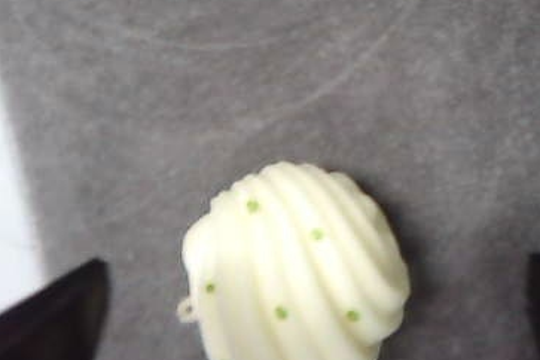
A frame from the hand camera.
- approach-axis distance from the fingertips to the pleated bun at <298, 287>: 24mm.
